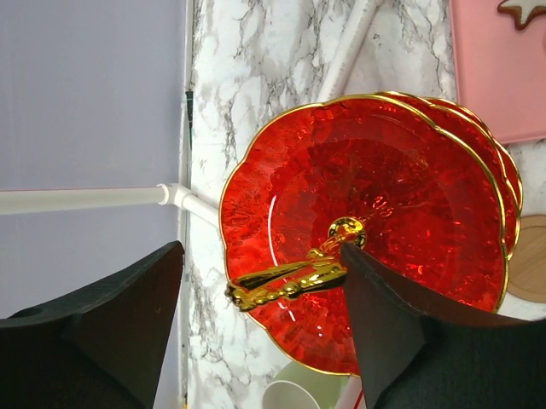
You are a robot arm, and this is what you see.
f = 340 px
**Question:** How far away does point [421, 349] sit from the point where this was shot? Roughly is fine.
**Answer:** ~3 in

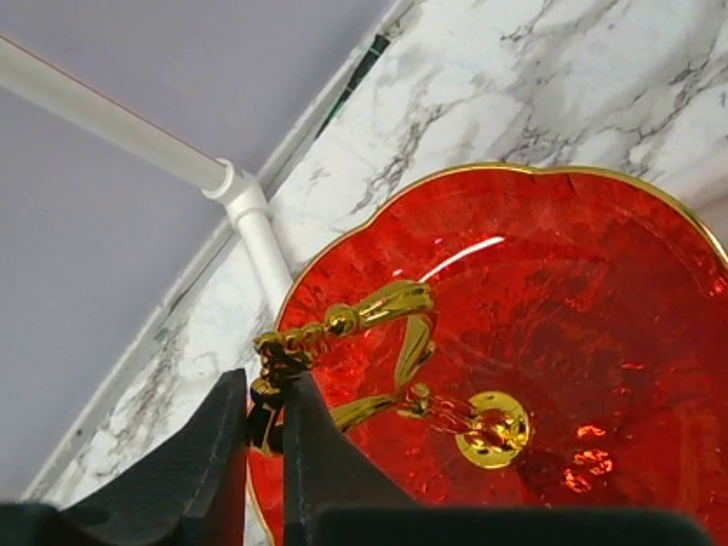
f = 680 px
**Question:** How far away does point [185, 49] sit from the point where this was shot? Roughly is fine.
**Answer:** ~18 in

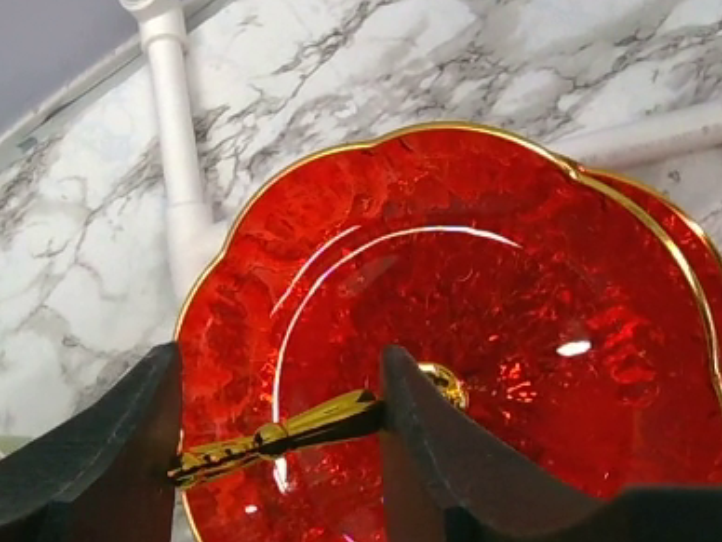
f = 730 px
**Question:** How far away does point [581, 256] sit from the point where this was shot? Roughly is fine.
**Answer:** ~8 in

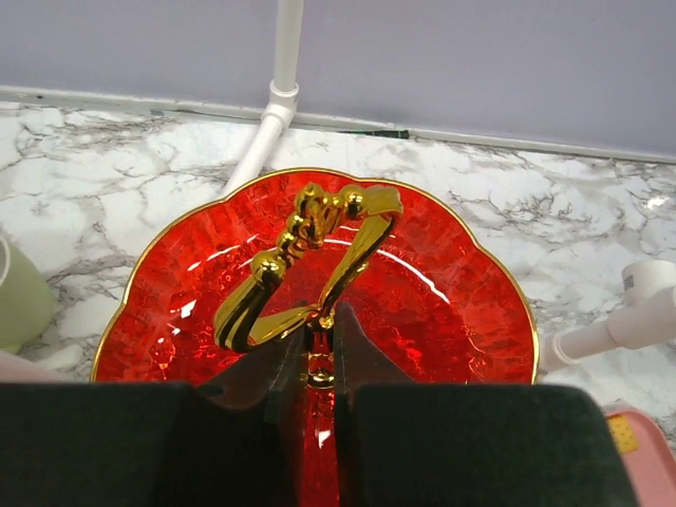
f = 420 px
**Question:** How far away does point [119, 181] sit from the point where this was shot? Roughly is fine.
**Answer:** ~17 in

